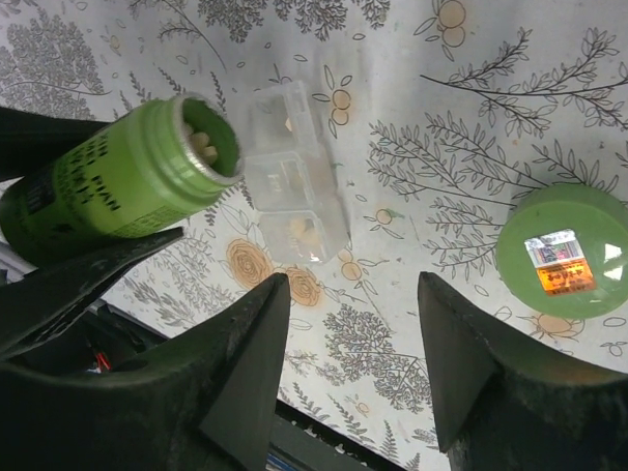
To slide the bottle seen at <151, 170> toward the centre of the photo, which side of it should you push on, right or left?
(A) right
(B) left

(B) left

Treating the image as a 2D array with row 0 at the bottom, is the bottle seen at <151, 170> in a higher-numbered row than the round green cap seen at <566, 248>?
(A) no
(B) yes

(B) yes

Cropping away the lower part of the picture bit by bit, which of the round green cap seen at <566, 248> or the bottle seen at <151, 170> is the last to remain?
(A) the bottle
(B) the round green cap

(A) the bottle

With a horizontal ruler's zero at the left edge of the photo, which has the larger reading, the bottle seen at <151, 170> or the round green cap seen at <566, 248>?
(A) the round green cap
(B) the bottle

(A) the round green cap

